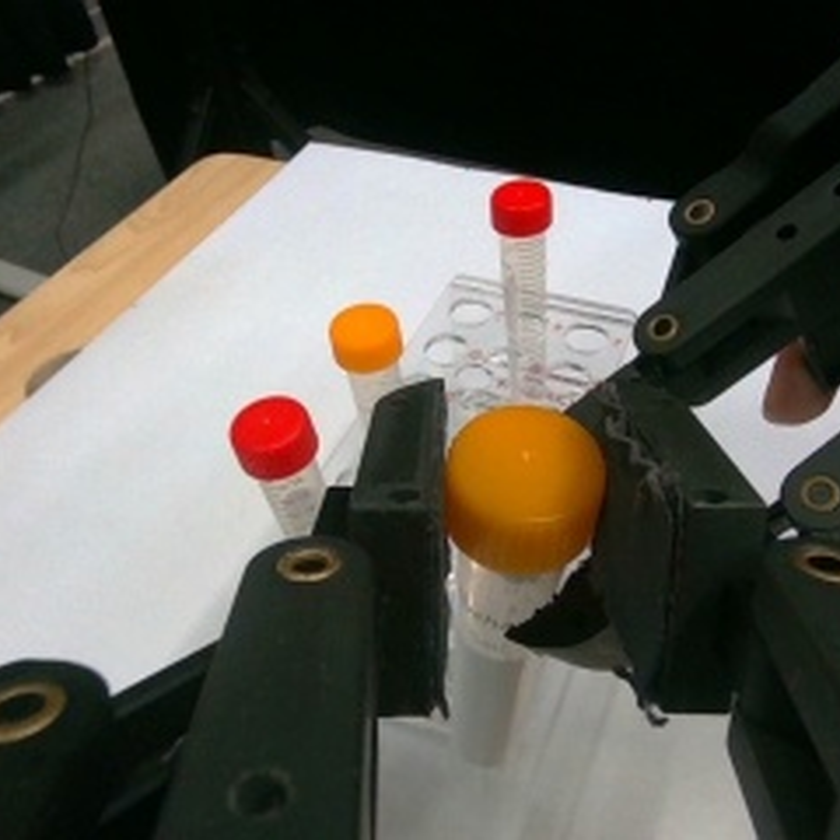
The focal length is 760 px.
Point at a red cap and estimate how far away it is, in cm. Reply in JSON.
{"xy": [274, 435], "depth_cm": 19.0}
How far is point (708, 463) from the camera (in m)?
0.076
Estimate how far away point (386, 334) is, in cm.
22.5
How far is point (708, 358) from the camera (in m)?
0.130
